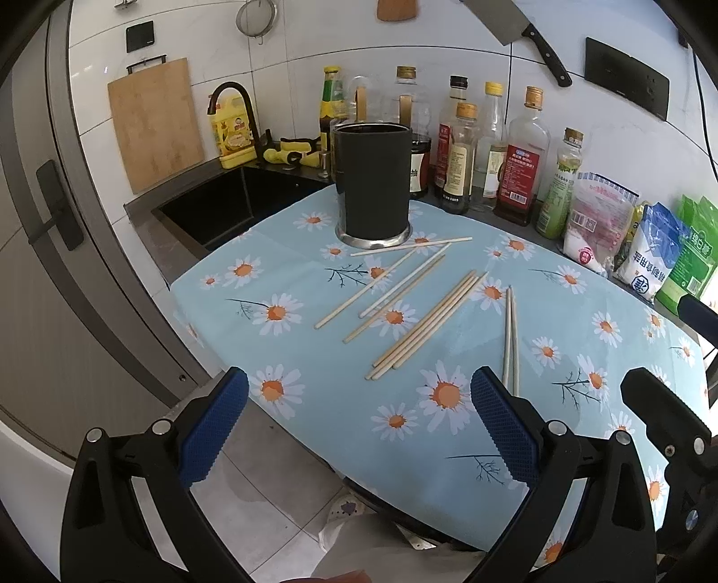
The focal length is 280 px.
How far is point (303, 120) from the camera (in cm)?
68.7
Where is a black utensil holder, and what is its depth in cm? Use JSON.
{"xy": [373, 179], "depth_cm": 33.1}
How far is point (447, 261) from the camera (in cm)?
36.9
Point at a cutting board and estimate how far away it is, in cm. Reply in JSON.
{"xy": [155, 123], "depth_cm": 50.6}
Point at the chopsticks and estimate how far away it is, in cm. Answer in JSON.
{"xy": [426, 323], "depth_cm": 29.1}
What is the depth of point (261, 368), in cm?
25.7
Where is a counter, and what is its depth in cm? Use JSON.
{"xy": [336, 419], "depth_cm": 22.0}
